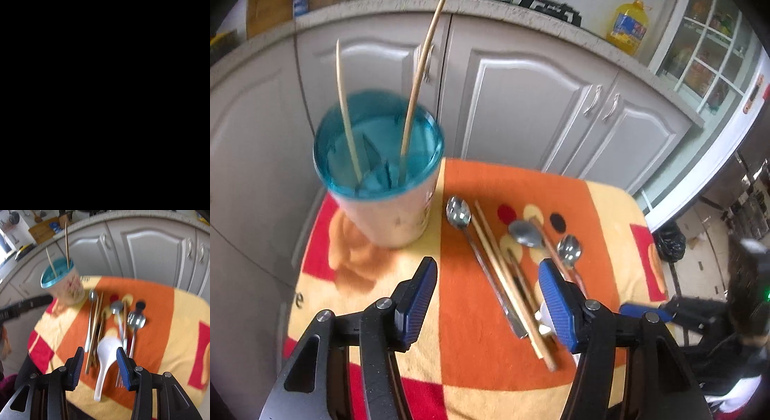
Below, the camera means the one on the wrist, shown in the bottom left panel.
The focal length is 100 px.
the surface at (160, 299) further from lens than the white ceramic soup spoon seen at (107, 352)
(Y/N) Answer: Y
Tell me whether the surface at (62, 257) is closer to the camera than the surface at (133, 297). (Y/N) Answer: N
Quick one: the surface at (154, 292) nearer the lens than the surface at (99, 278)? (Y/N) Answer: Y
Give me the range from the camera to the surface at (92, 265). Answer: 68.0 centimetres
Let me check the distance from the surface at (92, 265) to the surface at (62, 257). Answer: 28.0 centimetres
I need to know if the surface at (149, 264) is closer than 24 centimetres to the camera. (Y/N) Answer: N
